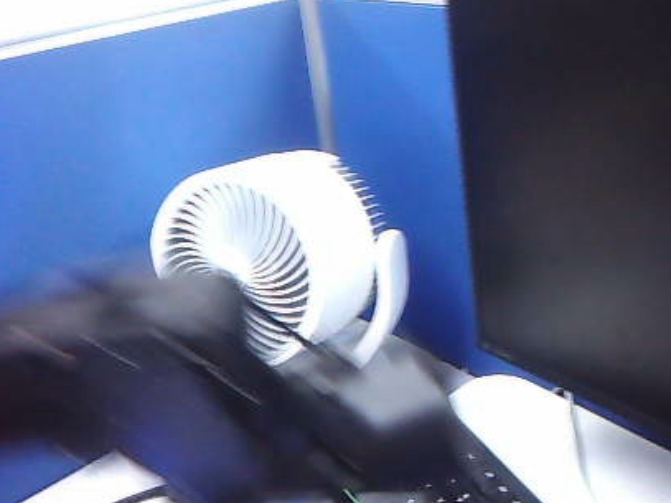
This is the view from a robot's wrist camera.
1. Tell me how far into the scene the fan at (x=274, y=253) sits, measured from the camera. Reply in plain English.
The depth is 689 mm.
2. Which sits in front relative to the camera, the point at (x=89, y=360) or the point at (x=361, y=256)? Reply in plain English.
I'd say the point at (x=89, y=360).
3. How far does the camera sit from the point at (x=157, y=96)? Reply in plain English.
Depth: 769 mm.
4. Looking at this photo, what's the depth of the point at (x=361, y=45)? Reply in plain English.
752 mm or so.
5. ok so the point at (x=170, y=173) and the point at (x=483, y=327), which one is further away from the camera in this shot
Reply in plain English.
The point at (x=170, y=173) is further away.
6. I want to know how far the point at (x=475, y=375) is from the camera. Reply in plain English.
Depth: 813 mm.
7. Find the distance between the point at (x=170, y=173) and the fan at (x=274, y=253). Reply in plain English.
approx 180 mm
